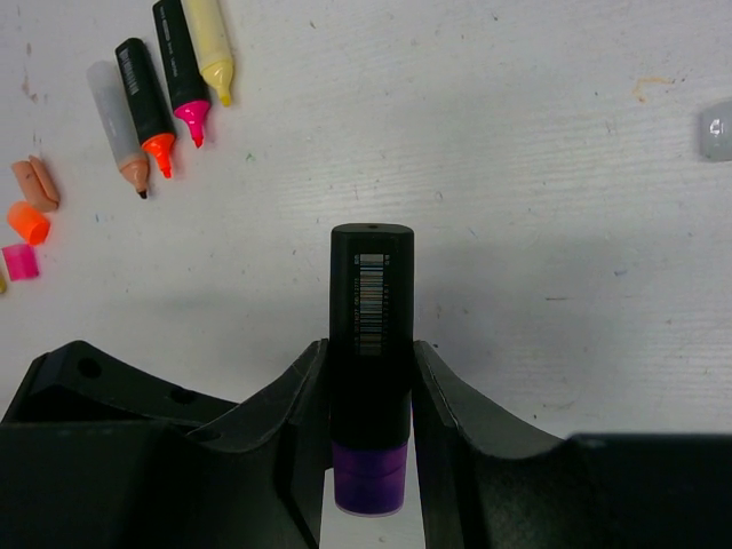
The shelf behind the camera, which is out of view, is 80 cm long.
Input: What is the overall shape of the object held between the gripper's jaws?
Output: The held object has an elongated, roughly rectangular shape with rounded edges.
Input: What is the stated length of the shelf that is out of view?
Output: 80 cm
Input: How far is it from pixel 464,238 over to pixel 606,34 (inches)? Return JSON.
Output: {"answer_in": 4.6}
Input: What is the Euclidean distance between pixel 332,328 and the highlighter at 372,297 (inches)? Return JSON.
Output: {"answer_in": 0.6}
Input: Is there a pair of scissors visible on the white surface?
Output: No, there is no pair of scissors visible on the white surface.
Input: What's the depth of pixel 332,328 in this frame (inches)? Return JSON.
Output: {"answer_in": 5.3}
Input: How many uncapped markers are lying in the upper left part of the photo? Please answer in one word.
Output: Four
